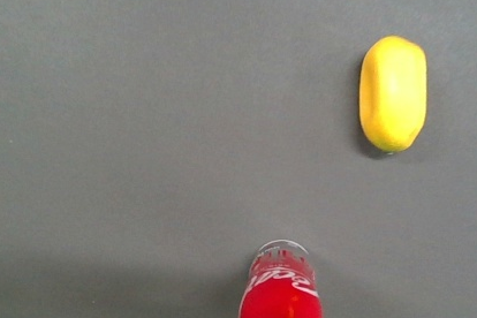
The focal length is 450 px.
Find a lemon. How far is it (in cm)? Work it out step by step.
Location: (393, 92)
Endpoints: (392, 36), (392, 151)
Size in the image = 151 − 36 = 115 px
True size ≈ 8.2 cm
Depth = focal length × true size / size in the image = 450 × 8.2 / 115 = 32.1 cm
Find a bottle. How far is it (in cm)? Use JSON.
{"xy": [280, 315], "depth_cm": 24.3}
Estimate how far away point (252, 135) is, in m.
0.366
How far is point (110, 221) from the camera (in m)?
0.381
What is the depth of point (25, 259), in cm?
39.0
